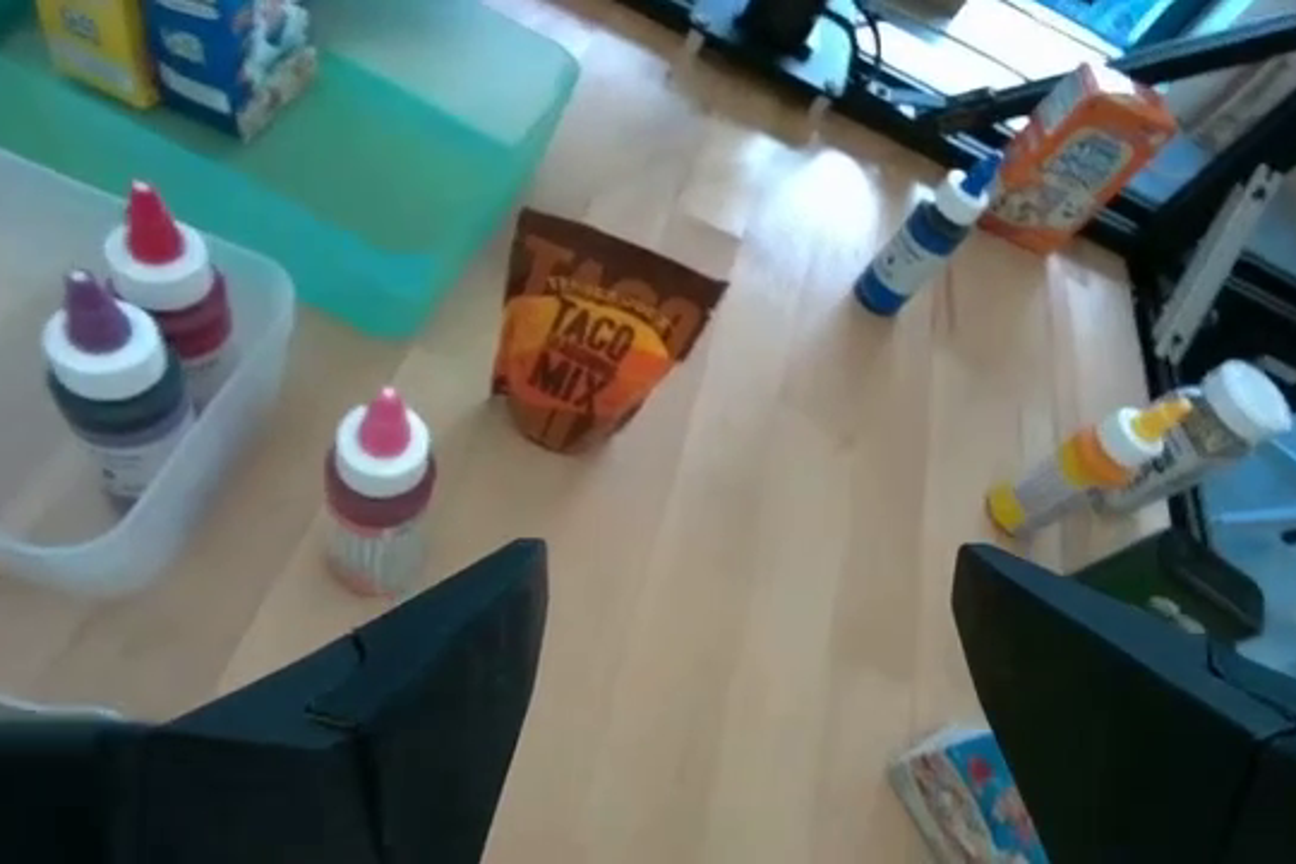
width of the taco mix packet @ (608, 303)? Roughly is fine.
0.07m

Kindly provide the distance between the green tray @ (373, 188) and the taco mix packet @ (608, 303). Roughly is fine.
0.19m

How far does the camera sit from the taco mix packet @ (608, 303)? Roughly is fine.
0.30m

